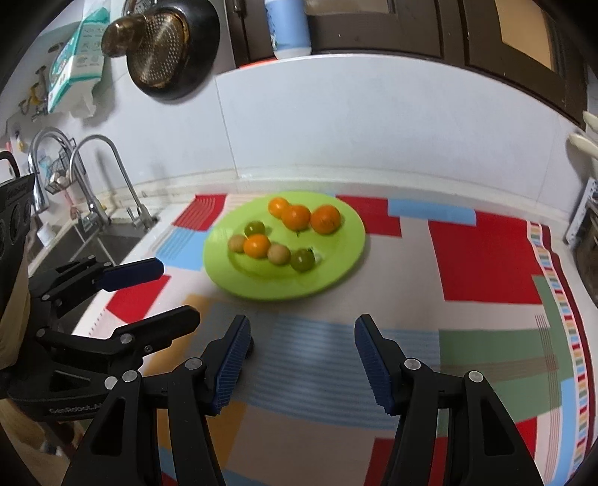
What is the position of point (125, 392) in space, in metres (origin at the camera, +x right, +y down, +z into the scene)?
(-0.060, 0.046, 0.051)

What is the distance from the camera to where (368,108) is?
268mm

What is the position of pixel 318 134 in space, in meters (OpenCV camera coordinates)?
(0.026, -0.189, 0.317)

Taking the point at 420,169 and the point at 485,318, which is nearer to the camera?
the point at 485,318

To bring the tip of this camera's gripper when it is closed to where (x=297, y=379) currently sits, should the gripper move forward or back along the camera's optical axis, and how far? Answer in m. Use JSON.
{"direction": "forward", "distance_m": 0.053}

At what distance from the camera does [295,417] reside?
0.16 metres

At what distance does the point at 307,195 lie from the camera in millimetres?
366

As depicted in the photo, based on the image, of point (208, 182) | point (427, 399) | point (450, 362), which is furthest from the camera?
point (208, 182)

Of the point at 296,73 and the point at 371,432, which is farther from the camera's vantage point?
the point at 296,73

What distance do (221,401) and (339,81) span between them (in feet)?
1.17

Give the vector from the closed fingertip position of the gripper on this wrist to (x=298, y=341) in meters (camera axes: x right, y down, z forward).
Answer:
(-0.005, 0.044, 0.081)

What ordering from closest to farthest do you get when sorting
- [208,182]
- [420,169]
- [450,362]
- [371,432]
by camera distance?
[371,432] → [450,362] → [420,169] → [208,182]

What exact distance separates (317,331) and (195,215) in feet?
1.04

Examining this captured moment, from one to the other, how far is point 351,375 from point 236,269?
0.18 metres

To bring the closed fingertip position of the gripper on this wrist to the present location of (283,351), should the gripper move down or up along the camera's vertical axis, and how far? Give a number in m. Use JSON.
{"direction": "down", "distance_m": 0.052}

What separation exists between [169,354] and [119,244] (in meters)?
0.39

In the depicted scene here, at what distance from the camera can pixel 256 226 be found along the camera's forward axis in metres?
0.31

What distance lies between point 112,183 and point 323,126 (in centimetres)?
65.5

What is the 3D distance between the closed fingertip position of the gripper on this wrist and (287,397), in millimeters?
94

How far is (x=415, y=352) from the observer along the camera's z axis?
0.603ft

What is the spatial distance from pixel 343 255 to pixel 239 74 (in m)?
0.32

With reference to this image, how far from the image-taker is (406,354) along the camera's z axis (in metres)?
0.18

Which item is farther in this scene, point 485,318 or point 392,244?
point 392,244

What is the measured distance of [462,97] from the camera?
20.4 centimetres

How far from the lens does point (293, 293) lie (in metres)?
0.23

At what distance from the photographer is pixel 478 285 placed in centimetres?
22.2

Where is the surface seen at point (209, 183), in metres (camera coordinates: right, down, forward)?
(-0.186, -0.148, 0.417)
